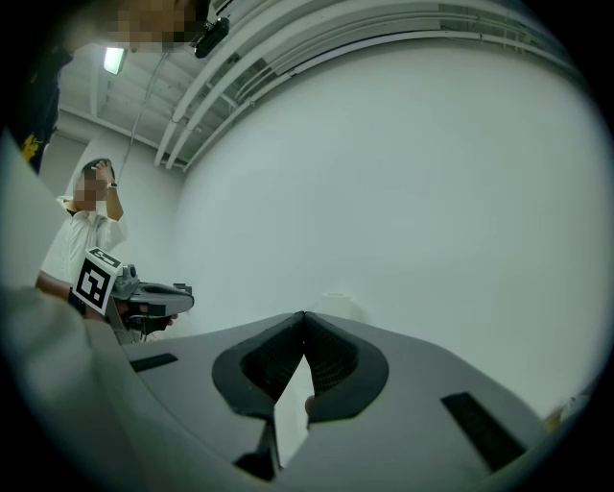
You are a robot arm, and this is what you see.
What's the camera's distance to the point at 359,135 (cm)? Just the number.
40.0
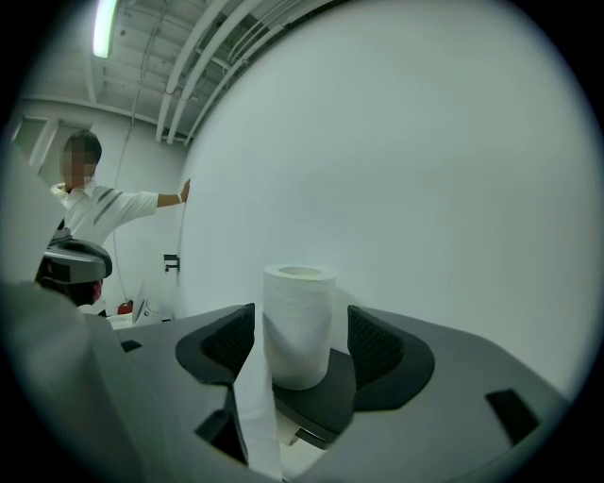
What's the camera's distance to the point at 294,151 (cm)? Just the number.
20.5
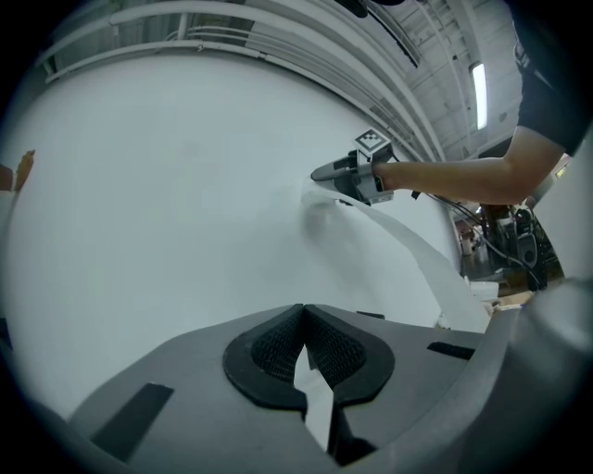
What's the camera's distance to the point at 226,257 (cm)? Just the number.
23.7
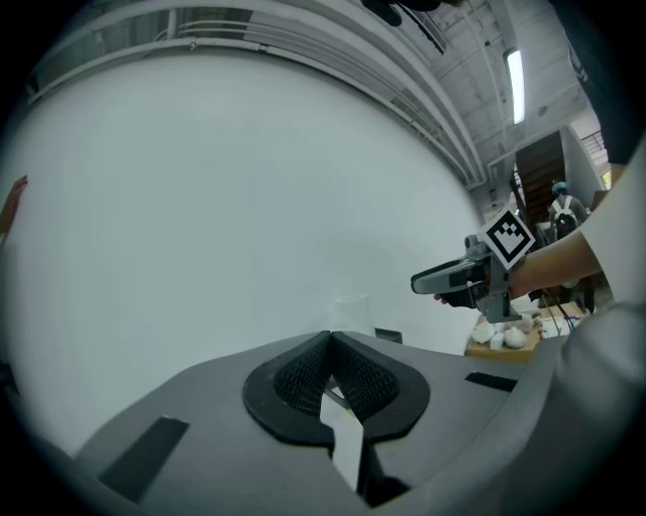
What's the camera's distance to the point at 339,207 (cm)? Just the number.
38.8
